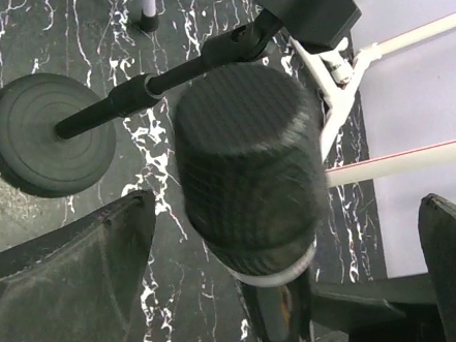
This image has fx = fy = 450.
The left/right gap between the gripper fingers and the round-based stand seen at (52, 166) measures 7.9 inches left.
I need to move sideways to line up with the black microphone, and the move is 0.3 inches left.
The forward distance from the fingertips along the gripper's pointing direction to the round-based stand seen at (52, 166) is 5.8 inches.
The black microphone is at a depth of 4.2 inches.
